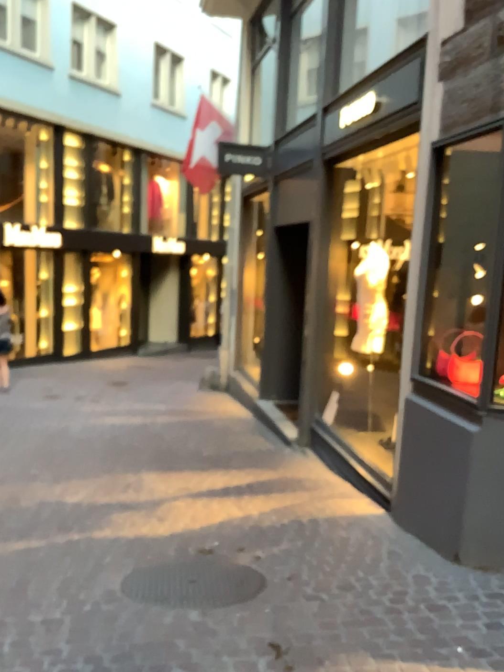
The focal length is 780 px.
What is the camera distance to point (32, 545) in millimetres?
4157

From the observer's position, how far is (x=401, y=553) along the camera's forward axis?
4148 mm

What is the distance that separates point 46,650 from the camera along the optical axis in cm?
286

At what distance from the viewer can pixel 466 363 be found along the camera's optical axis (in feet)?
15.1

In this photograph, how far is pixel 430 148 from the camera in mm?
4647

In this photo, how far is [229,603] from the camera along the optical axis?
3.39 metres

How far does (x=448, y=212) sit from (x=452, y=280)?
0.42 m

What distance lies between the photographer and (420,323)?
498cm

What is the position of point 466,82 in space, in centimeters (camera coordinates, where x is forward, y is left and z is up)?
(436, -118, 139)

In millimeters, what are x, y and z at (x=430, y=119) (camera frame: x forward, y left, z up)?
(4634, -1044, 1269)

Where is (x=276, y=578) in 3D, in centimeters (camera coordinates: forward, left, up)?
(374, -12, -118)

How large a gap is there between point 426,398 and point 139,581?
195cm

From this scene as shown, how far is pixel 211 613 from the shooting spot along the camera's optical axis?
3263 millimetres

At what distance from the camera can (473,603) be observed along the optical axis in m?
3.42
